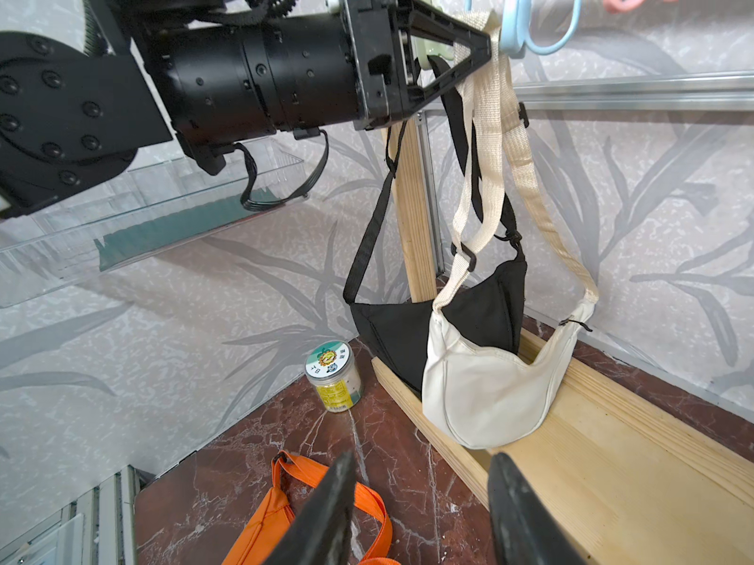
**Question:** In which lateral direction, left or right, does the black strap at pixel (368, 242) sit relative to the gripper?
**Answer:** left

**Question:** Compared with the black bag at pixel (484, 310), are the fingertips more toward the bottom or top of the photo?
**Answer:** bottom

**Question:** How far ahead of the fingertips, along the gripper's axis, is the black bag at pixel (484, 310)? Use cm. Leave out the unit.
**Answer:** 35.6

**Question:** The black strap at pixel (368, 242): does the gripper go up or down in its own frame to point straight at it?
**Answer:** down

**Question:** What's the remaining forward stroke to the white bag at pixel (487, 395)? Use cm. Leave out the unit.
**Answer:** 23.9

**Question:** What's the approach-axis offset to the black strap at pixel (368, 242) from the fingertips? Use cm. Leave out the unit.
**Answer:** 37.0

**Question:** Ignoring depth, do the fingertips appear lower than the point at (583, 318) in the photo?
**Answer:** yes

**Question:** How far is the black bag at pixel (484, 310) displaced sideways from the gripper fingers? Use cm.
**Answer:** right: 9.6

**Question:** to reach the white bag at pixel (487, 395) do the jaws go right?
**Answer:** yes

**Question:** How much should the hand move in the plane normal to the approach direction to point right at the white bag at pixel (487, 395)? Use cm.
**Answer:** right: 8.4, down: 20.8

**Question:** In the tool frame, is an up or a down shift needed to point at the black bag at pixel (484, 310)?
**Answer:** down

